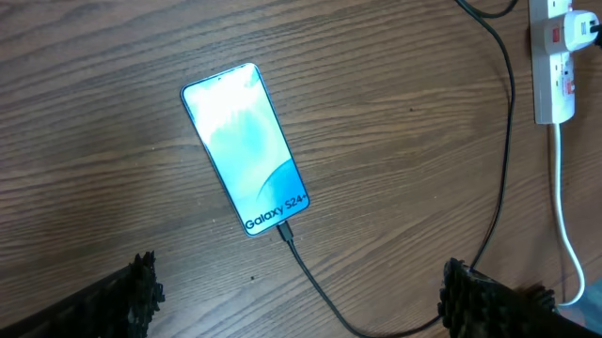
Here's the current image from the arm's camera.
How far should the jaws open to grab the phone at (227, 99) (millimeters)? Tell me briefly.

roughly 74 mm

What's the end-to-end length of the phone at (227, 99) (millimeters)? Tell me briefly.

Roughly 157 mm at its longest.

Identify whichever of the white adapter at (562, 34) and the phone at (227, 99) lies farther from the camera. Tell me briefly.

The white adapter, it's more distant.

